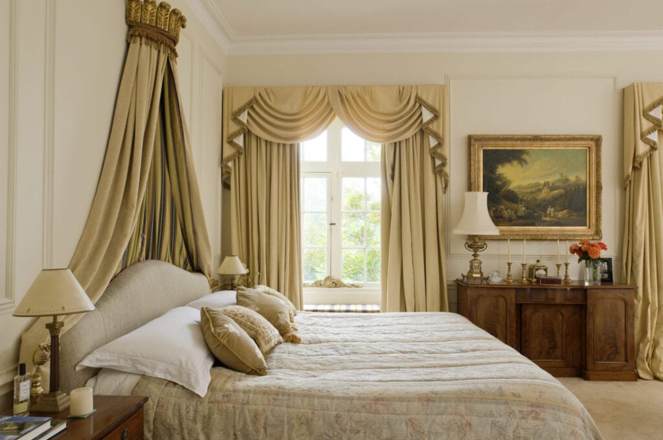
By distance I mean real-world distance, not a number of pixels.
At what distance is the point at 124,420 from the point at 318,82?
3.56 metres

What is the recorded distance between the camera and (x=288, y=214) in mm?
4477

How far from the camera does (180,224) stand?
3.25 metres

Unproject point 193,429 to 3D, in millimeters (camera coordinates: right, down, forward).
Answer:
(-576, 876, 1979)

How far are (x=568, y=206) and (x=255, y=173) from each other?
2.96 meters

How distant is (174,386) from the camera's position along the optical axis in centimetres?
206

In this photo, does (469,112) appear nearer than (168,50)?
No

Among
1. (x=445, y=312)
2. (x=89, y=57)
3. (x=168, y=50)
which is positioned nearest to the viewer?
(x=89, y=57)

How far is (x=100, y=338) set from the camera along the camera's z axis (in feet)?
7.05

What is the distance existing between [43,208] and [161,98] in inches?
48.5

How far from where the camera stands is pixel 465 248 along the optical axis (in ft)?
14.8

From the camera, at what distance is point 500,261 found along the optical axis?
14.8 feet

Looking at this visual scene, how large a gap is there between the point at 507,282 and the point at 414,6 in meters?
2.49

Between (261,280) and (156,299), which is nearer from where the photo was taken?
(156,299)

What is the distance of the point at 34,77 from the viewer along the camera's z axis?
195 centimetres

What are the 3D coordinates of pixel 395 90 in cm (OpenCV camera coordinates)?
(60, -120, 441)

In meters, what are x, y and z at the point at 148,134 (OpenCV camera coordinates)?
(-1.03, -0.48, 2.66)

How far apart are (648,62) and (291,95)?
132 inches

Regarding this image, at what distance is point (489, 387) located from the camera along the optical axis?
2.05 meters

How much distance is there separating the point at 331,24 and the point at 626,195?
313 centimetres

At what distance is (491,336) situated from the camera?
9.70 ft

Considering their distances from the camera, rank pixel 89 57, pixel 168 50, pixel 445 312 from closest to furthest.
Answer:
1. pixel 89 57
2. pixel 168 50
3. pixel 445 312

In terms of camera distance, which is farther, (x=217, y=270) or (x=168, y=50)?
(x=217, y=270)
